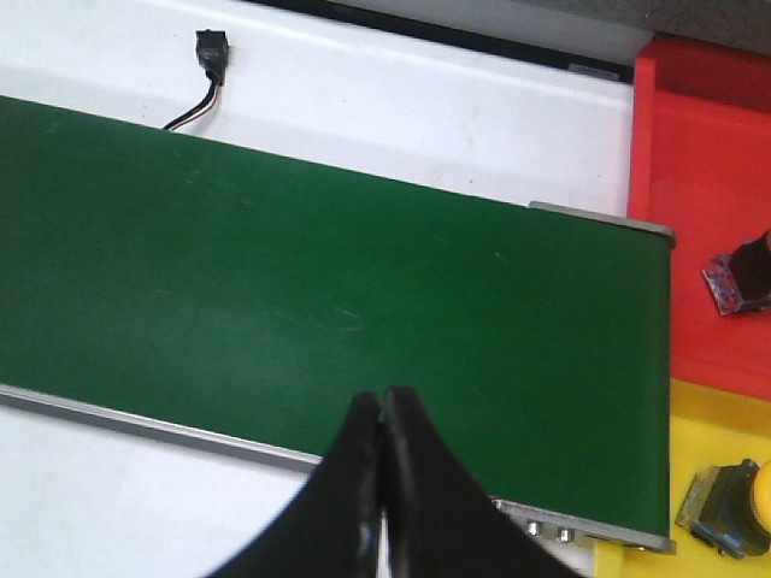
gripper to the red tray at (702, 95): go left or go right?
Right, I think.
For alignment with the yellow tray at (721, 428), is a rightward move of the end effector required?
Yes.
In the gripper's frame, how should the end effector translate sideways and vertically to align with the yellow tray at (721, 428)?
Go 7.4 inches to the right and 5.1 inches down.
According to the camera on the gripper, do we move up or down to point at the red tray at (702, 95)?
Should be up.
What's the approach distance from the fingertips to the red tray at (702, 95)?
Approximately 14.2 inches.
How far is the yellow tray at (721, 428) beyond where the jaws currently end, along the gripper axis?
7.5 inches more.
